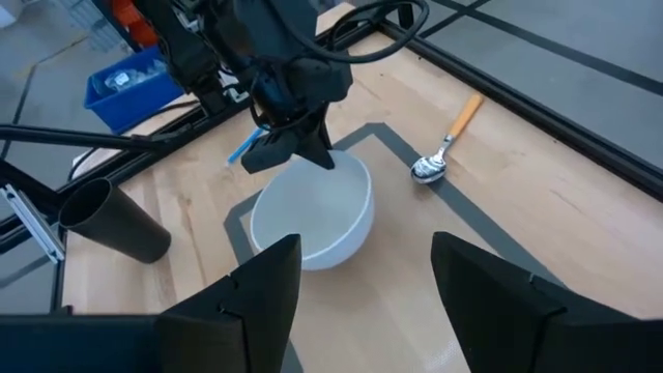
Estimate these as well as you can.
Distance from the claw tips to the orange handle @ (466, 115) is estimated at 0.443 meters.
